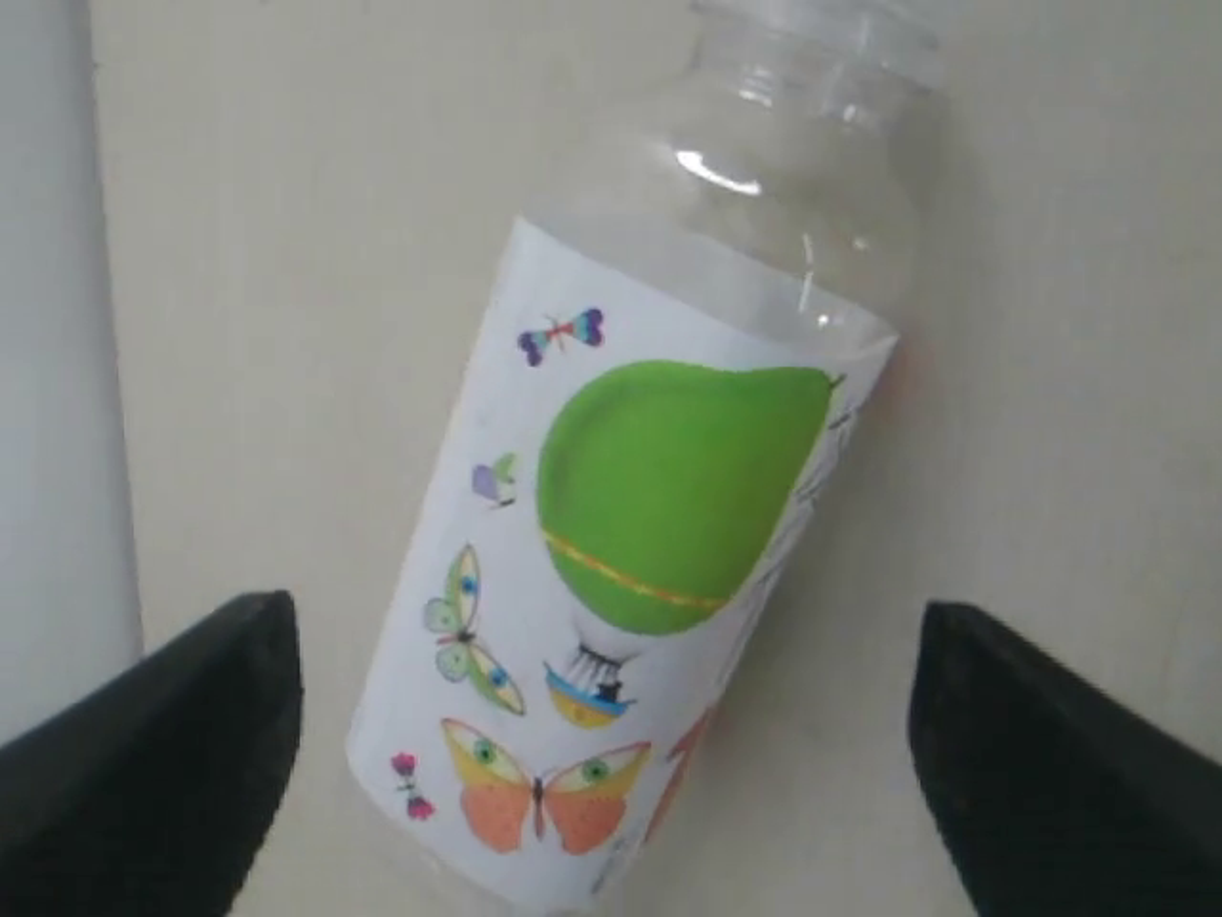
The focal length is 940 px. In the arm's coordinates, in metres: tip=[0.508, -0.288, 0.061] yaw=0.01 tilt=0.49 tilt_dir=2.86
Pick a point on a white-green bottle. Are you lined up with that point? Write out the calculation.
White-green bottle: at (684, 344)
Going straight down, the gripper lands at: (702, 587)
Offset right in the picture ~ -0.002 m
Offset up in the picture ~ 0.038 m
Picture right, in the arm's axes = (cos(yaw), sin(yaw)) = (cos(0.01), sin(0.01)) = (1.000, 0.010)
Picture up, in the arm's axes = (-sin(yaw), cos(yaw)) = (-0.010, 1.000)
Move = offset right * picture right + offset up * picture up = -0.002 * (1.000, 0.010) + 0.038 * (-0.010, 1.000) = (-0.002, 0.038) m
New position = tip + move = (0.508, -0.288) + (-0.002, 0.038) = (0.506, -0.250) m
Length of the move = sqrt((-0.002)**2 + 0.038**2) = 0.038 m
Lined up (within 0.02 m)? 0.038 >= 0.02, so no
